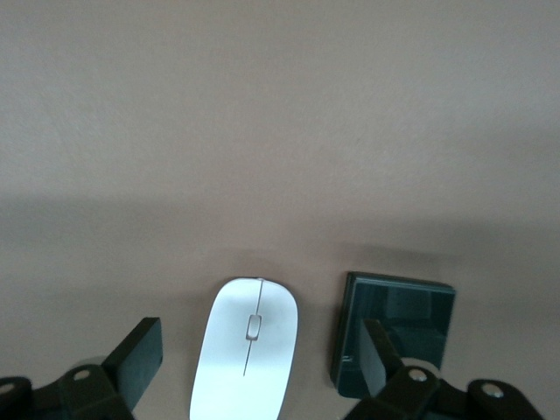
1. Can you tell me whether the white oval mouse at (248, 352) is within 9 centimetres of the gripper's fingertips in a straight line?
yep
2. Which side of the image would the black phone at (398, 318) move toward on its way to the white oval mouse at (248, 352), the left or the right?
left
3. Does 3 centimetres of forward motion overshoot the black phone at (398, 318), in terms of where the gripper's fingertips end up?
nope
